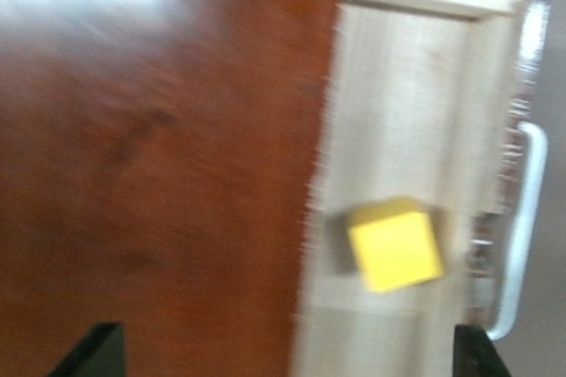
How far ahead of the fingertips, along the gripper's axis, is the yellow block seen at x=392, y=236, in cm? 22.1 cm
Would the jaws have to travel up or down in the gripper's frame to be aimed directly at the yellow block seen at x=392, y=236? down
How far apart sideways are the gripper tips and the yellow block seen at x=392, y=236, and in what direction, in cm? right 5.7 cm
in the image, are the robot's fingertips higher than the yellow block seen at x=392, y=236 no
